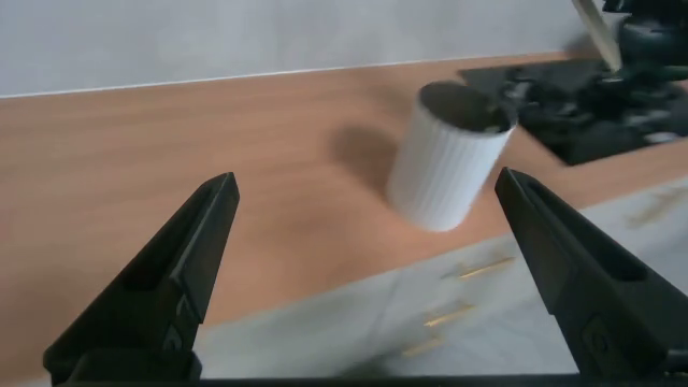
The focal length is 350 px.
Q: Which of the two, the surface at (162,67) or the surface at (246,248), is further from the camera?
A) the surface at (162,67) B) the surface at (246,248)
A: A) the surface at (162,67)
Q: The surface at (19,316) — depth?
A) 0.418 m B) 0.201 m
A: A) 0.418 m
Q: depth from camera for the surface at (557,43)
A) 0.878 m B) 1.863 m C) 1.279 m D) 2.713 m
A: C) 1.279 m
